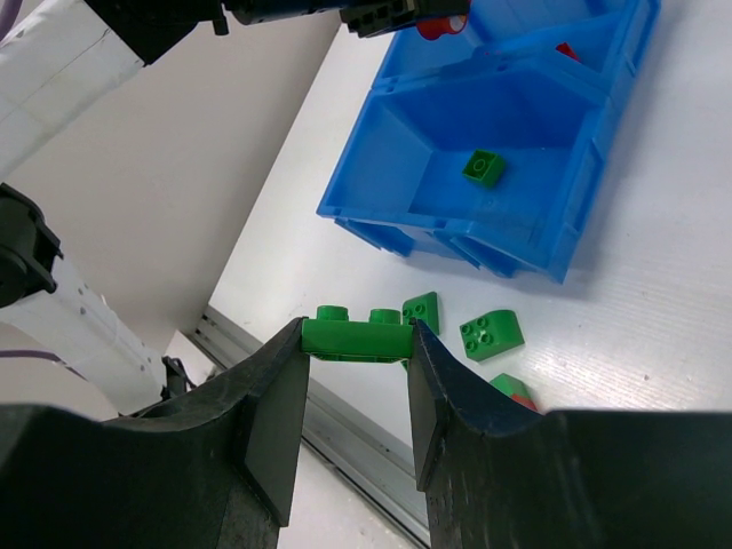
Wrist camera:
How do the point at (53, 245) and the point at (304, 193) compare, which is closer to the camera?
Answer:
the point at (53, 245)
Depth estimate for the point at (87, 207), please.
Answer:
28.5 inches
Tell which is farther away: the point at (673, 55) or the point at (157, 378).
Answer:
the point at (157, 378)
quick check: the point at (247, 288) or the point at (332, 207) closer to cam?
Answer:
the point at (332, 207)
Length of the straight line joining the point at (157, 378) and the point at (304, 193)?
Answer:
14.0 inches
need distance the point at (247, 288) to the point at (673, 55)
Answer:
24.8 inches
